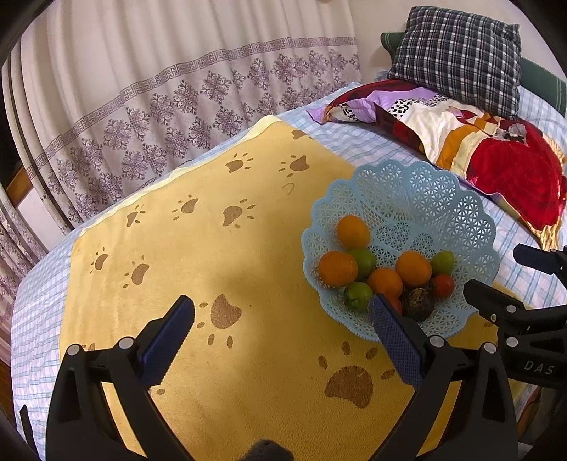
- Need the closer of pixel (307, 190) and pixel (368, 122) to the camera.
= pixel (307, 190)
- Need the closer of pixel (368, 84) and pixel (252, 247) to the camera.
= pixel (252, 247)
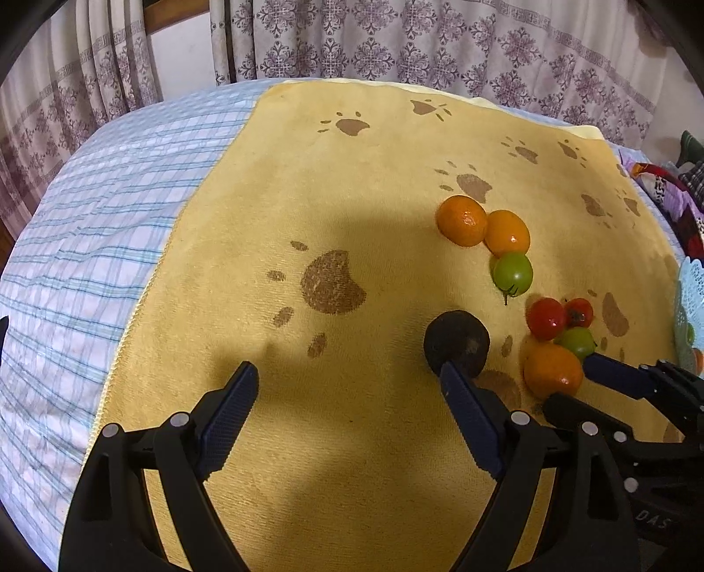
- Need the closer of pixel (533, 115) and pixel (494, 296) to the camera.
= pixel (494, 296)
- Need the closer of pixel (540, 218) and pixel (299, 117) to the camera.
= pixel (540, 218)
